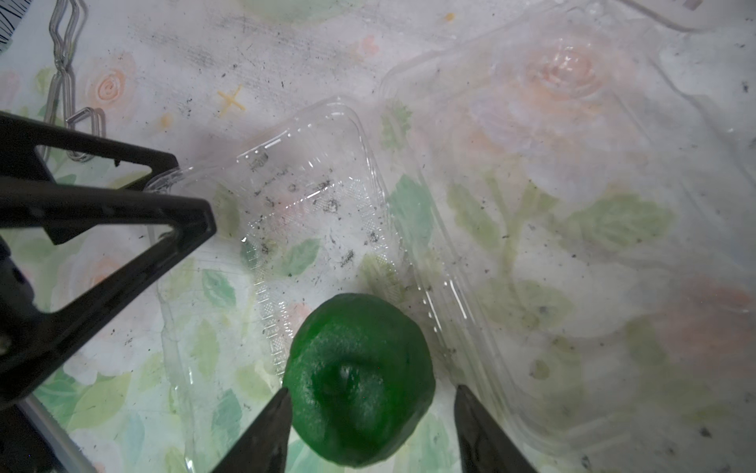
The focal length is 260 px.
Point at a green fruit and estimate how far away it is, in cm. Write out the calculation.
Location: (358, 378)
Edges: (293, 339), (418, 421)
Apparent size = sqrt((418 - 293)^2 + (421 - 339)^2) = 149 px
True size ≈ 6.6 cm
Depth = focal length * true size / apparent size = 260 * 6.6 / 149 = 11.5 cm
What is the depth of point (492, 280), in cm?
15.7
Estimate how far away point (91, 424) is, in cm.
19.7
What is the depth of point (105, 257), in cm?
21.6
